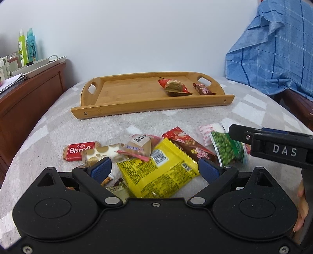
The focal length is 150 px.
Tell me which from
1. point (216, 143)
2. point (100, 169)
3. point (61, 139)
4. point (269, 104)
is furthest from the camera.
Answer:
point (269, 104)

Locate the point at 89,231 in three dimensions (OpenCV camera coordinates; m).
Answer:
(-0.025, 0.040, 0.039)

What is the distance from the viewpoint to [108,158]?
126 millimetres

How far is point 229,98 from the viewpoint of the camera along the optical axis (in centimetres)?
32.6

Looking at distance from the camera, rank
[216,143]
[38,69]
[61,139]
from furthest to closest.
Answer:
[38,69] → [61,139] → [216,143]

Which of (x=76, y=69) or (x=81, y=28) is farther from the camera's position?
(x=76, y=69)

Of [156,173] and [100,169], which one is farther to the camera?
[156,173]

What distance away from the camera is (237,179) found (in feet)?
0.266

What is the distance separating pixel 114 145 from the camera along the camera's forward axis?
203 mm

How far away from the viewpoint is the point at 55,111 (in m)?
0.347

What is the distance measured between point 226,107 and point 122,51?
51.4 cm

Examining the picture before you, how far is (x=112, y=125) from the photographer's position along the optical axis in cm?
26.9

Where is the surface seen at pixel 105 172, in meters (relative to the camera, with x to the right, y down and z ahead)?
(-0.044, 0.044, 0.119)

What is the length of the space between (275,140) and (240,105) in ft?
0.973

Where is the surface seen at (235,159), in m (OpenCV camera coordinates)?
(0.115, 0.052, 0.185)

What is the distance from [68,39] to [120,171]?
0.673 metres

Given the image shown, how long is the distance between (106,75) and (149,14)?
0.357m

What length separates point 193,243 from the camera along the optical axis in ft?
0.119

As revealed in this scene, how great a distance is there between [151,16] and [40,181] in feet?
2.267

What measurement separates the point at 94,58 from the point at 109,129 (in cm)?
50.5

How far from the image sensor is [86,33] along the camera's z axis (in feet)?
1.708

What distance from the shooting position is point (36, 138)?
0.247m

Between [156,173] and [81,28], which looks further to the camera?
[81,28]
